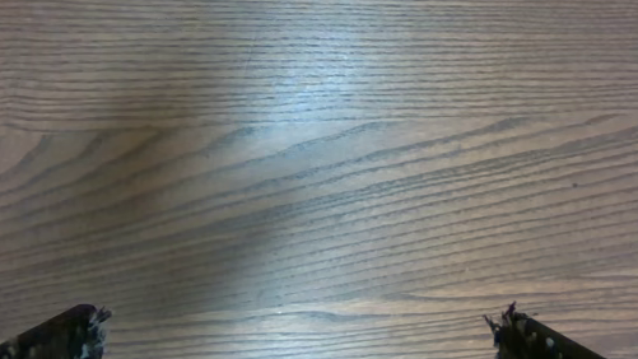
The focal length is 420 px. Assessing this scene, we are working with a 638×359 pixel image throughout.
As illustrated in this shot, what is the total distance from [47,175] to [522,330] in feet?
0.835

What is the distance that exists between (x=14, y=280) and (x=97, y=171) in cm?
8.4

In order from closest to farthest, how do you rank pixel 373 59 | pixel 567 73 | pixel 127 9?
1. pixel 127 9
2. pixel 373 59
3. pixel 567 73

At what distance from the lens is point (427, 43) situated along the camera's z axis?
0.270 m

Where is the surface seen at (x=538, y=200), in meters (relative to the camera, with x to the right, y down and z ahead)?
(0.158, 0.015, 0.301)

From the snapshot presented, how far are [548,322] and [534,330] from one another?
0.278 meters

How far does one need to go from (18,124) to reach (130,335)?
0.144 m

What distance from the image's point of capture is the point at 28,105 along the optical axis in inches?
9.09

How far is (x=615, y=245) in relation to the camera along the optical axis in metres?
0.319

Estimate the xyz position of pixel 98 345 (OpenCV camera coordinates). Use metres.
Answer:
(-0.051, 0.039, 0.094)

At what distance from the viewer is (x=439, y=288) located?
29.6 centimetres

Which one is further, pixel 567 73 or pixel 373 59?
pixel 567 73

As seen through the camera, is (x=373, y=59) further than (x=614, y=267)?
No

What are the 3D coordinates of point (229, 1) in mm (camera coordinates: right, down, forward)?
(-53, -105, 245)

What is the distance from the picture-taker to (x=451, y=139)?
282 millimetres

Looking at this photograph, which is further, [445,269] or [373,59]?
[445,269]

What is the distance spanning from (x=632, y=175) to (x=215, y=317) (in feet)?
1.047

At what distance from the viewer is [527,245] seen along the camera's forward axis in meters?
0.304

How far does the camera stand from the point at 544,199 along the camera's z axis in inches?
11.88

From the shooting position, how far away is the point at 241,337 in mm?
273

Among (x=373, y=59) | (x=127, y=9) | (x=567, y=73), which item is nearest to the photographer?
(x=127, y=9)

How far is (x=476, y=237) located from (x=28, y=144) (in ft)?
0.963

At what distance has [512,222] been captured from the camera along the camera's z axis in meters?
0.299
